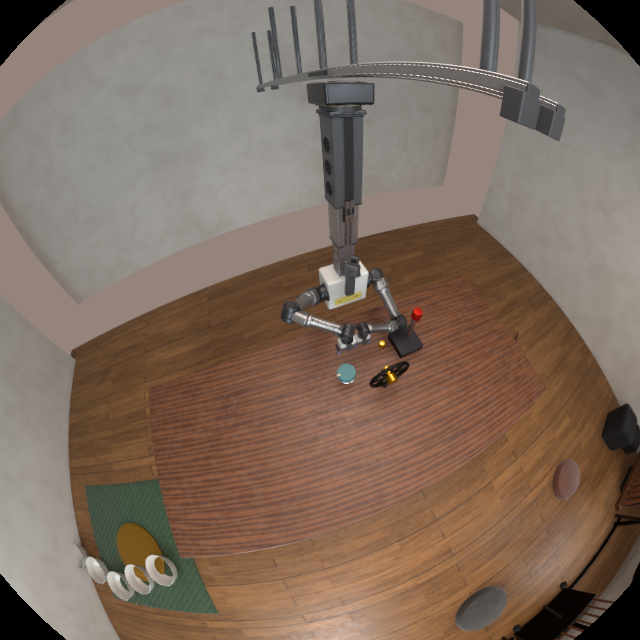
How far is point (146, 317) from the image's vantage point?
3.175 metres

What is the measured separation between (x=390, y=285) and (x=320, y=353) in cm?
181.1

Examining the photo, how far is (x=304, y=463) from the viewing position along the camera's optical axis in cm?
134.5

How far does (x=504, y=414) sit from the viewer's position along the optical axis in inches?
53.55

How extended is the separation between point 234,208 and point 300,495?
4.317m

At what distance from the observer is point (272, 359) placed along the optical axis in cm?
178.3

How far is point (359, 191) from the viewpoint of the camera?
1107mm

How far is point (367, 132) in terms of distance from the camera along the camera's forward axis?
3.537 metres

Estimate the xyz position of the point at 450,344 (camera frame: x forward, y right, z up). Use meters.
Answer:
(1.739, 1.024, -0.192)

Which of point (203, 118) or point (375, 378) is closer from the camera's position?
point (375, 378)

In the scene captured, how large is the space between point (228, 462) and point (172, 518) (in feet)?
2.166

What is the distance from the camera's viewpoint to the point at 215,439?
1445 mm

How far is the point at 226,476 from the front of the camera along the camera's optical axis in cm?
129.7

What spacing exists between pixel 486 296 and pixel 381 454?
9.297 ft

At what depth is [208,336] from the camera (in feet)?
9.498

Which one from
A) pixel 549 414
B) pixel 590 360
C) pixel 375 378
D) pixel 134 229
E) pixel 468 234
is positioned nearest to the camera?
pixel 375 378

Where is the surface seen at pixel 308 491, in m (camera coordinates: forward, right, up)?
(1.239, -0.070, -1.038)

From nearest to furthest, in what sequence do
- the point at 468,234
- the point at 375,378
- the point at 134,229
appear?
1. the point at 375,378
2. the point at 134,229
3. the point at 468,234

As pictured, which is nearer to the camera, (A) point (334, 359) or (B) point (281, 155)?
(A) point (334, 359)

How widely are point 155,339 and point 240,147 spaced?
125.83 inches

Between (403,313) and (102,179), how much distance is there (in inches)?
185.06

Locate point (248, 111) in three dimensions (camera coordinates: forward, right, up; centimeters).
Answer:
(266.1, -107.9, 314.6)

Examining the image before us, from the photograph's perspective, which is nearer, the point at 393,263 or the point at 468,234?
the point at 393,263
